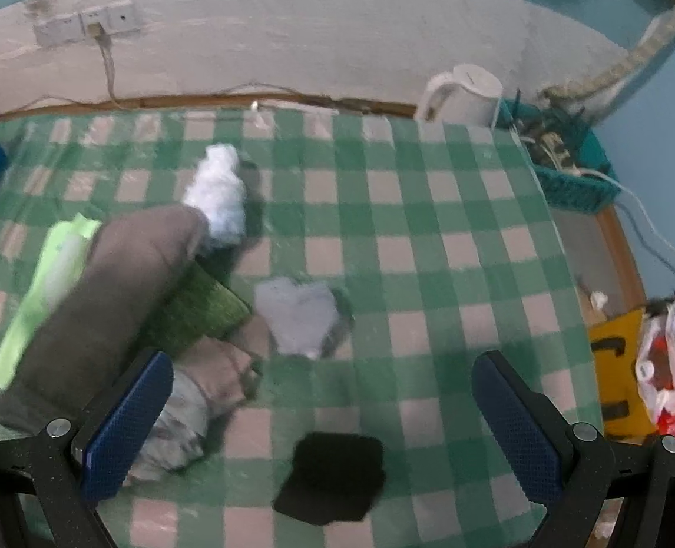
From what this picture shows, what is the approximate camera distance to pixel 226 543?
6.65 inches

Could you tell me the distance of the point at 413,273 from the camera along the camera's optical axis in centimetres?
29.7

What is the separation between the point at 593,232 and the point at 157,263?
3.519ft

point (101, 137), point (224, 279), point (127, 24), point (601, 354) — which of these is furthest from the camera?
point (127, 24)

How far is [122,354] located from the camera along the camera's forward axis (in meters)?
0.188

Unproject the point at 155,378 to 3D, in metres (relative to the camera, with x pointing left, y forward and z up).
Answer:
(0.051, 0.091, -0.030)

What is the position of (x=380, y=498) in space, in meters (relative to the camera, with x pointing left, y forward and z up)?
(-0.030, 0.206, -0.148)

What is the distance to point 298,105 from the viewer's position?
0.873 m

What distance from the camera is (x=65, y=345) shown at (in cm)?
16.3

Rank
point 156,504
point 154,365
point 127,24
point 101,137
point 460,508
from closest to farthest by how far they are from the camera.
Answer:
1. point 154,365
2. point 156,504
3. point 460,508
4. point 101,137
5. point 127,24

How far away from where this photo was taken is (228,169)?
27.2 cm

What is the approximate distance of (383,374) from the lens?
256 millimetres

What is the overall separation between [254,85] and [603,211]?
104.8 centimetres

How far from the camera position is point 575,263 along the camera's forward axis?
2.663 feet

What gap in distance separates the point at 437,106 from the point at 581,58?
0.494 m

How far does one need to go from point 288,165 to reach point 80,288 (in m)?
0.211

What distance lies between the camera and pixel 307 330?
0.234 meters

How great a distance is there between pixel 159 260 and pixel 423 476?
0.227 metres

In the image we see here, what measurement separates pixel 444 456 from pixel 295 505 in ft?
0.378

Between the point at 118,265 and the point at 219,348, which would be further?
the point at 219,348

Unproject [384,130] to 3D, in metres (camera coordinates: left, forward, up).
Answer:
(-0.048, 0.344, 0.143)

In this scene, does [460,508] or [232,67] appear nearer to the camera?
[460,508]

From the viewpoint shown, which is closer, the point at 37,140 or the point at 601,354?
the point at 37,140
